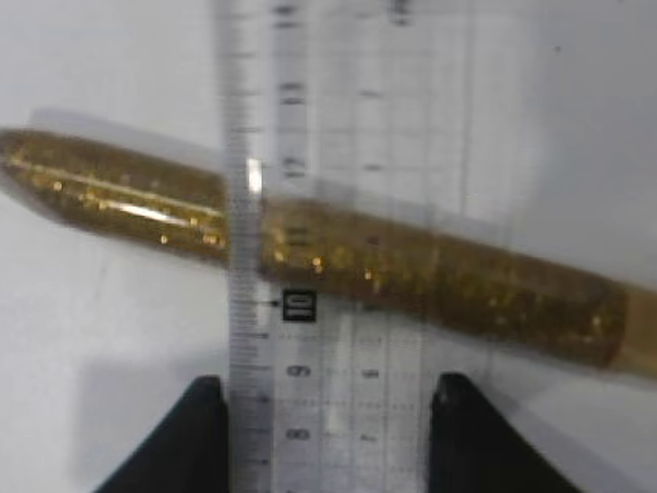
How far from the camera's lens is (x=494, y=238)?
0.118 metres

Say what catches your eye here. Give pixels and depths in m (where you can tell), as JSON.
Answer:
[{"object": "gold glitter glue pen", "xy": [345, 245], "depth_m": 0.110}, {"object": "clear ruler", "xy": [330, 207]}]

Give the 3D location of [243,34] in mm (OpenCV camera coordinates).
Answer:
(-13, -32, 115)

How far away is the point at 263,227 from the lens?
0.110m

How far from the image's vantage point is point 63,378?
123 millimetres

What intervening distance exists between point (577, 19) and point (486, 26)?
1.4cm

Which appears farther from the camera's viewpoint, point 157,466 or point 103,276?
point 103,276

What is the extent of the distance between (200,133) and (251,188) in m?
0.014

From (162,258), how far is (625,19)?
0.080 m

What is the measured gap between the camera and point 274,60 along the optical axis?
4.50 inches

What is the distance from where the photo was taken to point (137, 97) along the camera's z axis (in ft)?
0.387

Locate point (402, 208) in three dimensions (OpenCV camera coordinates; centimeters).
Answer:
(1.1, -0.6, 11.6)

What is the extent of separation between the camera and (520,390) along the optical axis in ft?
0.394

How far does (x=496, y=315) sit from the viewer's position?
0.359 ft

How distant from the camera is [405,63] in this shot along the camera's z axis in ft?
0.378

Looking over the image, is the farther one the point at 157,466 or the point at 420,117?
the point at 420,117

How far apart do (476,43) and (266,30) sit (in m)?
0.032
